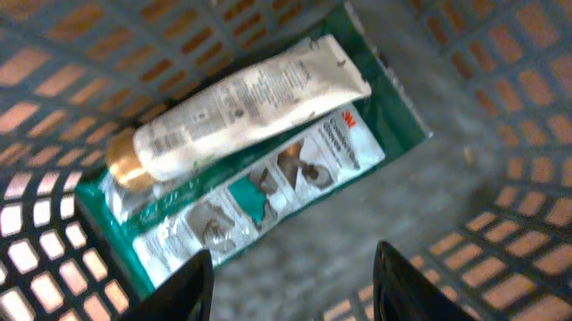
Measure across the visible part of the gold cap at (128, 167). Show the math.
True span ≈ 4.7 cm
Edges: (116, 138), (139, 191)
Span in the image = √((139 - 116)² + (191 - 138)²) = 58 px
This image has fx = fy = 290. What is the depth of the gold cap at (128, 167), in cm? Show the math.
Distance from the camera = focal length · true span / span in the image = 290 · 4.7 / 58 = 23.5 cm
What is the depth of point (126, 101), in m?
0.215
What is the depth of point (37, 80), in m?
0.152
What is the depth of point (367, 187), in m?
0.266
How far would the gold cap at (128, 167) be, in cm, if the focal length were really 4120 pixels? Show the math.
Distance from the camera = focal length · true span / span in the image = 4120 · 4.7 / 58 = 333.9 cm
